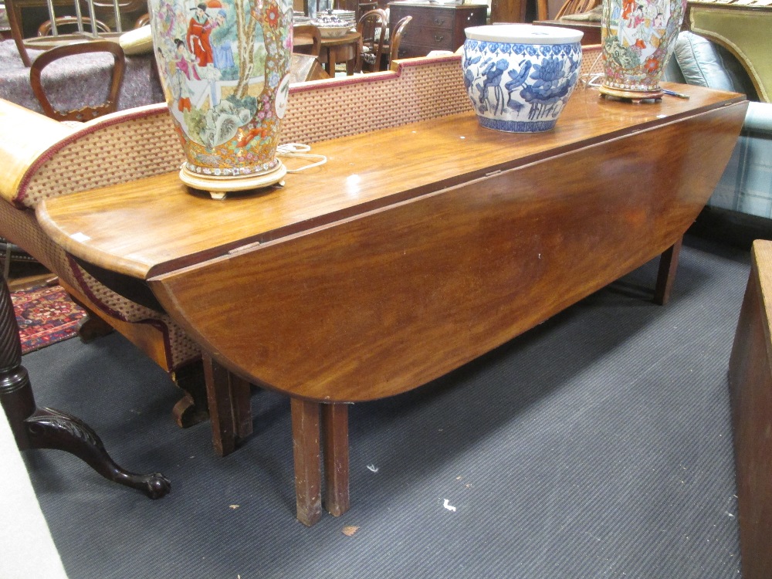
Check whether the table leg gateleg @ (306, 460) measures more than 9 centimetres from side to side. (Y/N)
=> N
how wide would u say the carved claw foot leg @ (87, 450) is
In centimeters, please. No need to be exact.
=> 8
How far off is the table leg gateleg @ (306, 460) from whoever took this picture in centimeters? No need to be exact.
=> 249
